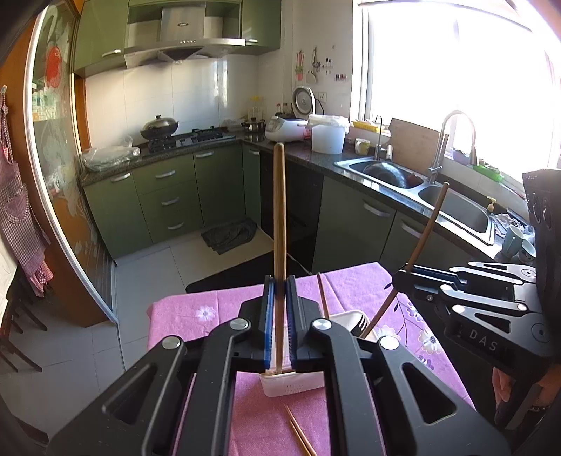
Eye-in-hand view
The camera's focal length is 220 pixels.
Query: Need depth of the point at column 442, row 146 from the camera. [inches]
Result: around 30.5 inches
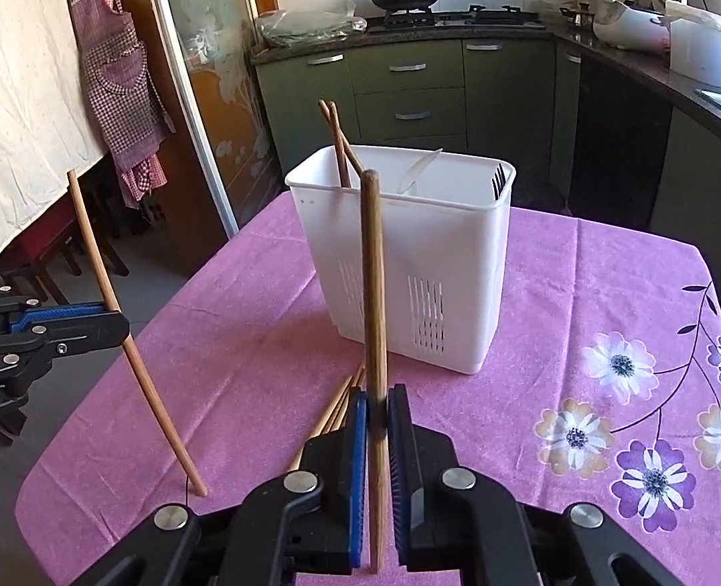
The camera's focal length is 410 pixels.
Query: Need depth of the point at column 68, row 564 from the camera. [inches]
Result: around 8.6 inches
